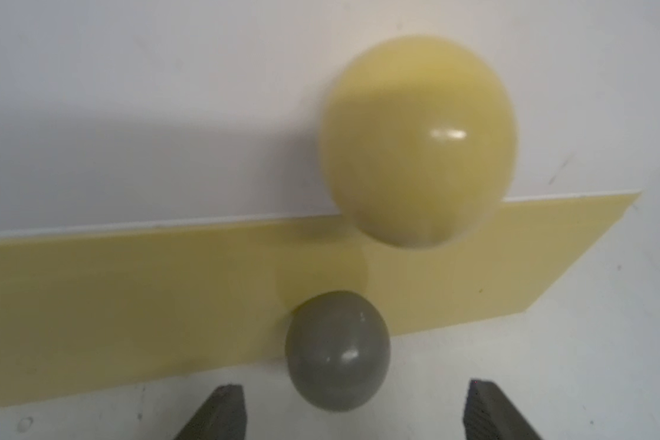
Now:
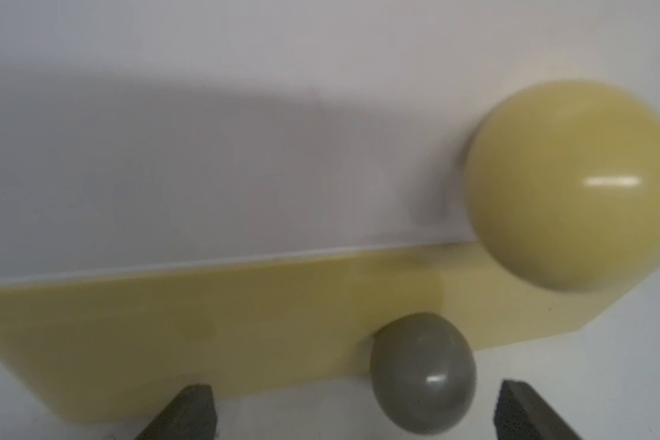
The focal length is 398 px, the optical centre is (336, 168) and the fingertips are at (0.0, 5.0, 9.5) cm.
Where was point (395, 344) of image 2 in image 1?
[309, 321]
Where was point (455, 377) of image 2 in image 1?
[365, 352]
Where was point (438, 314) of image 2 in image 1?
[357, 293]
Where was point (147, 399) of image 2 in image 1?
[59, 378]
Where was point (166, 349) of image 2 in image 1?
[69, 325]
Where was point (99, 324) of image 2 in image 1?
out of view
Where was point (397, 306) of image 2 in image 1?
[313, 283]
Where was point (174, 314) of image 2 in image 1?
[67, 286]
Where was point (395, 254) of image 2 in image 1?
[283, 225]
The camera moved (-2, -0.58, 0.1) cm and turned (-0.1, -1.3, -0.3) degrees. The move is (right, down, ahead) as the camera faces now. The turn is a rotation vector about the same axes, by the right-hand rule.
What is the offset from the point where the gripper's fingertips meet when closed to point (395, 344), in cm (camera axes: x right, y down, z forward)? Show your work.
Match in image 1: (309, 321)
Lens distortion: small
With the camera's turn undone = (309, 321) rotated by (0.1, 1.3, 0.3) degrees = (317, 320)
Parallax in x = 317 − 395 = -78 px
Pixels from centre = 317 − 336 = -19 px
Depth = (focal length × move right − pixels from centre × move ahead) ÷ parallax = (398 × (-2) − (-19) × 0.1) ÷ (-78) = (-796 − (-1.9)) ÷ (-78) = -794.1 ÷ (-78) = 10.2 cm
Right of the camera ≈ 1.5 cm
Down from the camera ≈ 4.2 cm
From the fingertips = (right, down, depth) − fingertips = (1.5, 4.2, 10.2) − (0.0, 5.0, 9.5) = (1.5, -0.8, 0.7) cm
Between the fingers? maybe
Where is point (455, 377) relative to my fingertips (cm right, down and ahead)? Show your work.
Match in image 1: (365, 352)
Lens distortion: small
With the camera's turn undone = (365, 352) rotated by (0.1, 1.3, 0.3) degrees = (373, 352)
Parallax in x = 373 − 455 = -82 px
Pixels from centre = 373 − 336 = 37 px
Depth = (focal length × move right − pixels from centre × move ahead) ÷ parallax = (398 × (-2) − 37 × 0.1) ÷ (-82) = (-796 − 3.7) ÷ (-82) = -799.7 ÷ (-82) = 9.8 cm
Right of the camera ≈ 2.9 cm
Down from the camera ≈ 4.8 cm
From the fingertips = (right, down, depth) − fingertips = (2.9, 4.8, 9.8) − (0.0, 5.0, 9.5) = (2.9, -0.2, 0.3) cm
Between the fingers? maybe
